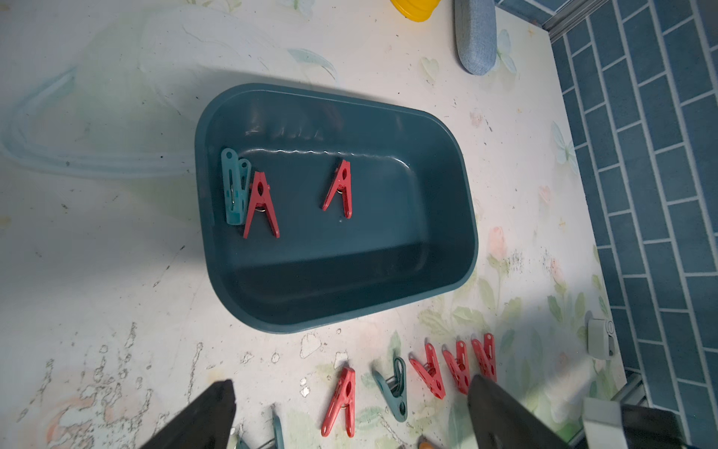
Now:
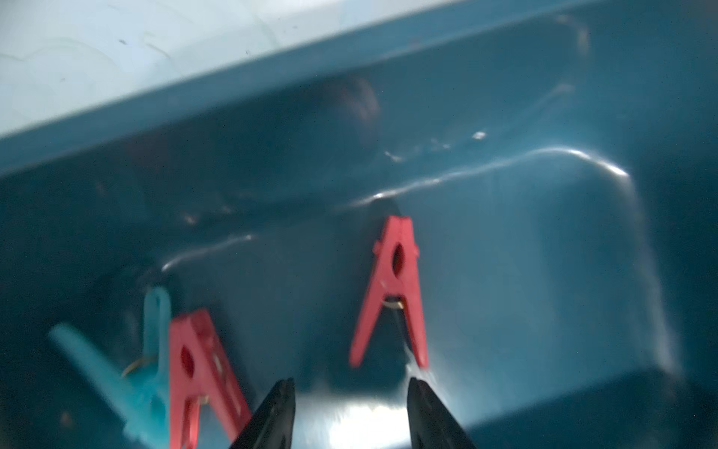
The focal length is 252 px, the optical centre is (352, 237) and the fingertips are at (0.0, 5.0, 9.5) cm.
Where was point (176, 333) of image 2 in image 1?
[257, 176]
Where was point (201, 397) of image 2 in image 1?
[261, 206]
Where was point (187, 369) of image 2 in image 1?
[259, 192]
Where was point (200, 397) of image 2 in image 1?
[261, 206]
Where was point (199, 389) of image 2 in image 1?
[263, 201]
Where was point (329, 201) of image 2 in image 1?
[319, 148]
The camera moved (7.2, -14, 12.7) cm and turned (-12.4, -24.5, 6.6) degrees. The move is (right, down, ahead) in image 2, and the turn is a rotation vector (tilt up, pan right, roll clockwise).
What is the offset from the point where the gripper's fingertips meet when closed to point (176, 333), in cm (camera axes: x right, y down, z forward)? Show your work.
Same point in image 1: (257, 176)
Lens distortion: small, but non-square pixels can throw off triangulation
Depth ~ 9.6 cm
Right of the camera ~ -6.7 cm
Down from the camera ~ 3.4 cm
Offset = (right, down, depth) - fingertips = (-6.7, 3.4, 9.6) - (0.0, 5.0, 9.5) = (-6.7, -1.6, 0.1) cm
Between the fingers? no
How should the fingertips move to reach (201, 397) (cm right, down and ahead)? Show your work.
Same point in image 1: (261, 206)
Lens distortion: small
Corrected for the turn = (261, 206) rotated by (12.4, 24.5, -6.6) degrees = (365, 156)
Disparity in y = 156 - 397 = -241 px
Pixels from centre = 156 - 237 = -81 px
Depth = (focal length * move down - pixels from centre * move ahead) / disparity = (252 * (-14) - (-81) * 12.7) / (-241) = (-3528 - (-1028.7)) / (-241) = -2499.3 / (-241) = 10.4 cm
Right of the camera ~ -6.2 cm
Down from the camera ~ 6.2 cm
Offset = (right, down, depth) - fingertips = (-6.2, 6.2, 10.4) - (0.0, 5.0, 9.5) = (-6.2, 1.2, 0.9) cm
Between the fingers? no
